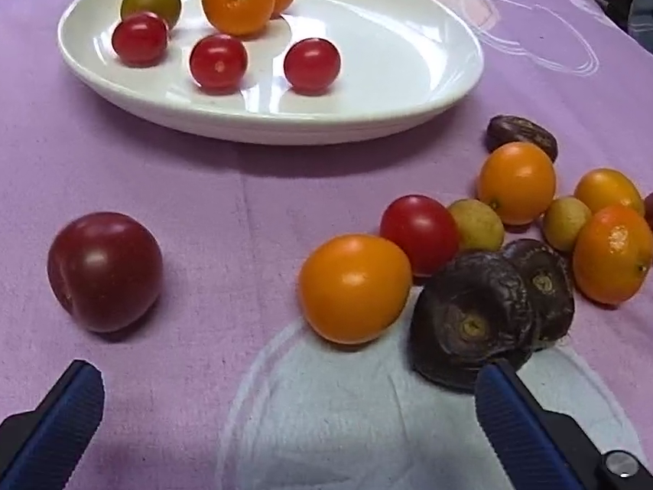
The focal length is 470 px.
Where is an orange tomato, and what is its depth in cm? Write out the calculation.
Pixel: (356, 280)
Edge pixels: (298, 289), (409, 289)
Size in the image = 409 - 298 = 111 px
Physical size ≈ 3.6 cm
Depth = focal length * physical size / size in the image = 470 * 3.6 / 111 = 15.2 cm
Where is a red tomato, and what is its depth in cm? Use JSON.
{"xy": [314, 63], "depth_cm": 23.0}
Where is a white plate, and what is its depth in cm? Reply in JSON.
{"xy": [411, 59], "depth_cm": 28.6}
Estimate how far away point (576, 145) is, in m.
0.260
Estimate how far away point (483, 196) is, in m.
0.204
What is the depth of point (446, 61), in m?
0.271
